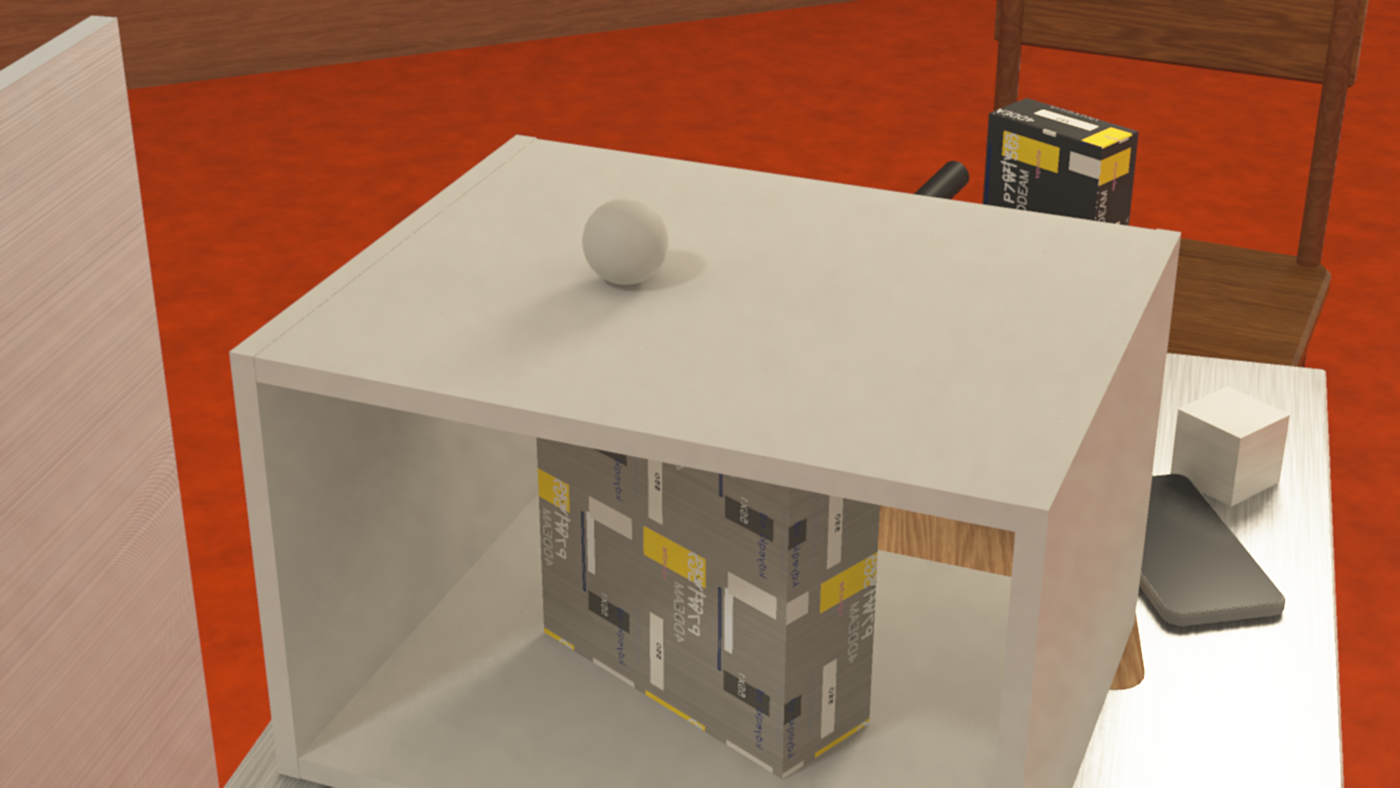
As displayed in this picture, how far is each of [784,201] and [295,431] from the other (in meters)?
0.276

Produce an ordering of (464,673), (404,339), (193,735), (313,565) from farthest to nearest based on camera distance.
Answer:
(193,735)
(464,673)
(313,565)
(404,339)

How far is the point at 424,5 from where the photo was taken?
452.4cm

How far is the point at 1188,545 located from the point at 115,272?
2.667 feet

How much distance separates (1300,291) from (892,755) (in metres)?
1.551

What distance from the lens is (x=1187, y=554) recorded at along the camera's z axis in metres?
1.167

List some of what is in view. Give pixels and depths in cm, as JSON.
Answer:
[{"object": "phone", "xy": [1199, 561], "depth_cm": 116.1}]

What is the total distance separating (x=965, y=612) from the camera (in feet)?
3.637

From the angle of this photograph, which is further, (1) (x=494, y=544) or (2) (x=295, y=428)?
(1) (x=494, y=544)

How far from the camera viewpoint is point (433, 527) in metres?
1.093

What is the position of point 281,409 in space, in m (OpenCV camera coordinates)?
(-0.186, 0.007, 0.926)

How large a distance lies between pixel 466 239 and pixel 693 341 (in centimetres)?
15.6

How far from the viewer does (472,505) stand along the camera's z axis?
1134 millimetres

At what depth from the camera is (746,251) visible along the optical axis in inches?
39.25

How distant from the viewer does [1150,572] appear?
1150 millimetres

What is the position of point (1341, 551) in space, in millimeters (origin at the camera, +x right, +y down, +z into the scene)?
(851, 209, 2768)

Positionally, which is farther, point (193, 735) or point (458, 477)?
point (193, 735)

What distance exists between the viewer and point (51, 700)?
1.517m
